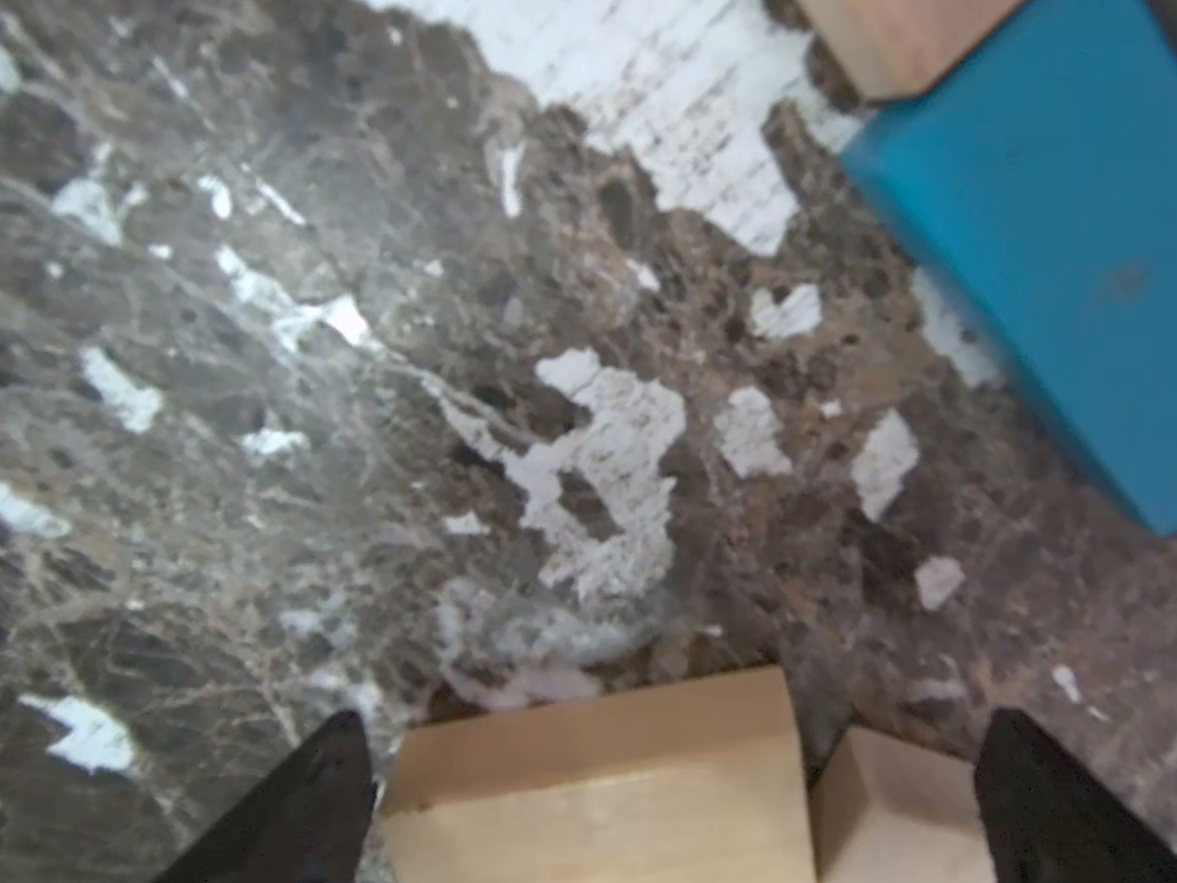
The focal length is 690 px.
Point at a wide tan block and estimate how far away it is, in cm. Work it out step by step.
Location: (596, 816)
Endpoints: (388, 852), (802, 781)
Apparent size = √((802 − 388)² + (852 − 781)²) = 420 px
True size ≈ 6.0 cm
Distance from the camera = focal length × true size / apparent size = 690 × 6.0 / 420 = 9.9 cm
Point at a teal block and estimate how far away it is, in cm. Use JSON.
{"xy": [1058, 179], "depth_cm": 7.4}
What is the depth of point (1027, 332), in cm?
7.9
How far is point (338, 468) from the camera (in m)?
0.095
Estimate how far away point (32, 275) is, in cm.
8.6
